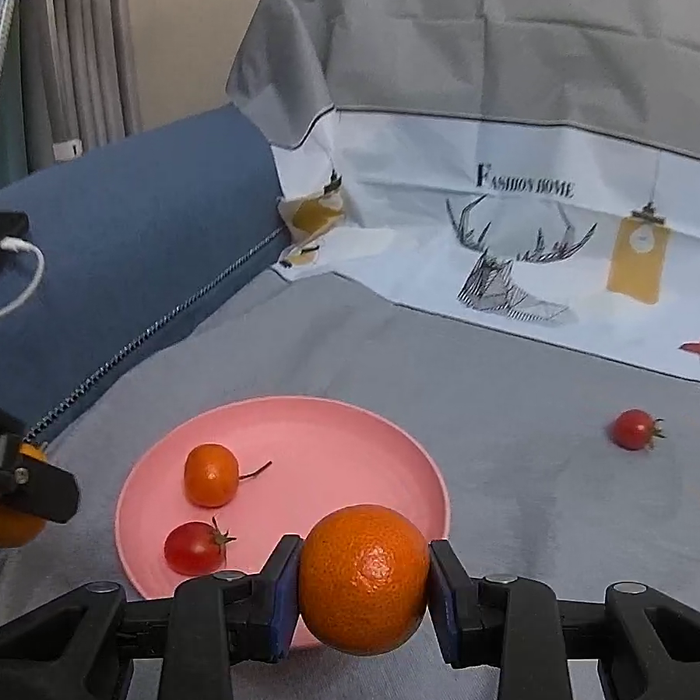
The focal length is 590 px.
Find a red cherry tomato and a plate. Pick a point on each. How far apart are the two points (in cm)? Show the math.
Red cherry tomato: at (634, 429), depth ≈ 41.4 cm
Plate: at (335, 453), depth ≈ 40.1 cm
Offset across the image ≈ 22.6 cm
Depth offset = 41.4 − 40.1 = 1.3 cm
Straight-line distance = √(offset across the image² + depth offset²) = √(22.6² + 1.3²) = 22.6 cm
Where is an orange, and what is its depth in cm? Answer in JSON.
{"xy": [365, 559], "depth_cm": 12.1}
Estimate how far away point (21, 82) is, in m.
0.675
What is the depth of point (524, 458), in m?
0.414
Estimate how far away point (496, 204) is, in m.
0.642
